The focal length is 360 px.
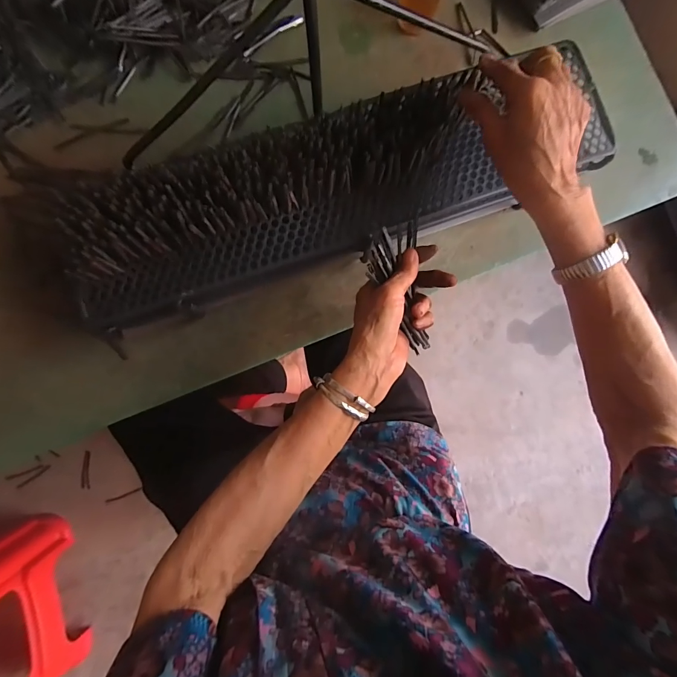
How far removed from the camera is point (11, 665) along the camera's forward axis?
3.477ft

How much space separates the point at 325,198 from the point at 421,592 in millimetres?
366

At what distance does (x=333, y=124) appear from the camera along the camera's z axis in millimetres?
365

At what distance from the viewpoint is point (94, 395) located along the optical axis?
0.472 m

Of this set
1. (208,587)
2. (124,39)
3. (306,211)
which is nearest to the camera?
(208,587)

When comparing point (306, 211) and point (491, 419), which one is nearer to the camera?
point (306, 211)

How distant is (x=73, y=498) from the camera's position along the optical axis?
103.4 cm

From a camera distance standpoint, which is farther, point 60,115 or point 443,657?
point 60,115

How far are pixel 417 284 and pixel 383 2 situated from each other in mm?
234

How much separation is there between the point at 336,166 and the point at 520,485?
1.113 meters

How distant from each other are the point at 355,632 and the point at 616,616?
16.0cm

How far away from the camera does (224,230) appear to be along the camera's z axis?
15.15 inches

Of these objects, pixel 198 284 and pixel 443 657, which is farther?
pixel 198 284

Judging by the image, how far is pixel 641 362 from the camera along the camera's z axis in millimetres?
298

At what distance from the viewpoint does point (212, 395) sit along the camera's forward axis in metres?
0.567

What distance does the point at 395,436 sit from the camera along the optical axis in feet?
1.603

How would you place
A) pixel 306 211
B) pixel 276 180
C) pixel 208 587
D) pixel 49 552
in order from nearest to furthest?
pixel 208 587, pixel 276 180, pixel 306 211, pixel 49 552

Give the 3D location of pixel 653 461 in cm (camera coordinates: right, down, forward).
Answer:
(23.6, 9.1, 26.7)

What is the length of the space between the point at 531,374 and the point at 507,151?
951mm

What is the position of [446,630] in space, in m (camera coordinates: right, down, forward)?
(0.066, 0.177, 0.224)

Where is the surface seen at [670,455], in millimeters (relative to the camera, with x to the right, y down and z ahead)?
(248, 87, 265)

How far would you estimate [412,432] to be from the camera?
49.3 centimetres

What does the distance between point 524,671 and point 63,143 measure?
682 mm
